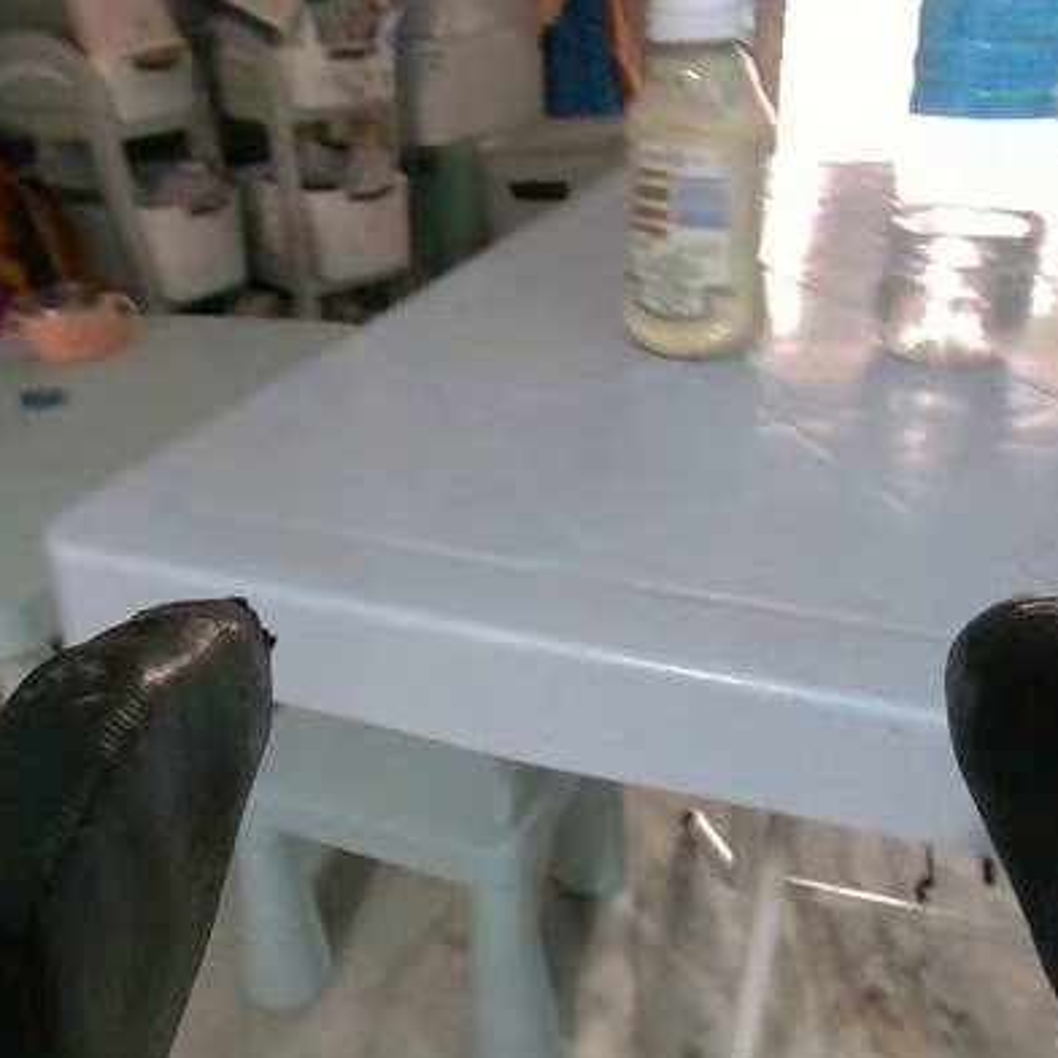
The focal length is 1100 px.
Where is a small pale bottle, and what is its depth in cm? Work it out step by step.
Location: (703, 128)
Edges: (632, 171), (762, 171)
Size in the image = 762 − 632 = 130 px
Physical size ≈ 5.2 cm
Depth = focal length × physical size / size in the image = 1100 × 5.2 / 130 = 44.0 cm
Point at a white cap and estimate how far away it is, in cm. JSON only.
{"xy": [694, 12], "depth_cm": 39.5}
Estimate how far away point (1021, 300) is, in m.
0.447
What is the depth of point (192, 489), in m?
0.361
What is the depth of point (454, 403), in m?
0.433
